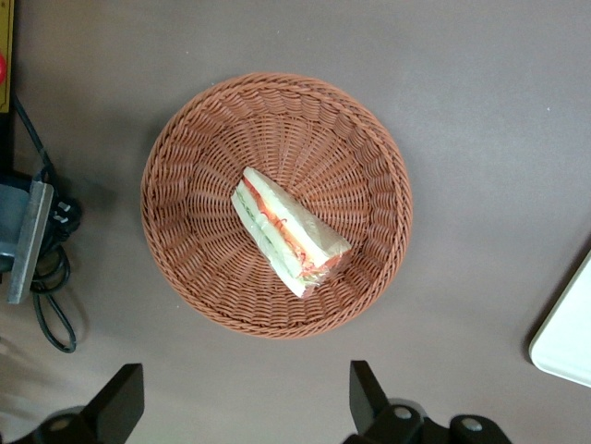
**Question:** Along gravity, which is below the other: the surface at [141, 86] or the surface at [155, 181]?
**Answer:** surface at [141, 86]

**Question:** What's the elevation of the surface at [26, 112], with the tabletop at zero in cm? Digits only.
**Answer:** 0.0

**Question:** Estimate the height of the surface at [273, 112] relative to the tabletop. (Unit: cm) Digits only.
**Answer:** 1.8

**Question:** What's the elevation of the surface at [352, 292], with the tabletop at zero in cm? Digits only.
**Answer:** 4.3

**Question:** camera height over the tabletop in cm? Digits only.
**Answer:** 42.5

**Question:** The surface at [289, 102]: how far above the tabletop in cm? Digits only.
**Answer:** 3.3

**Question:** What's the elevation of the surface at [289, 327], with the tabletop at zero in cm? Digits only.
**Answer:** 5.1

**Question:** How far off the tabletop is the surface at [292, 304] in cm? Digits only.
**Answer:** 2.4

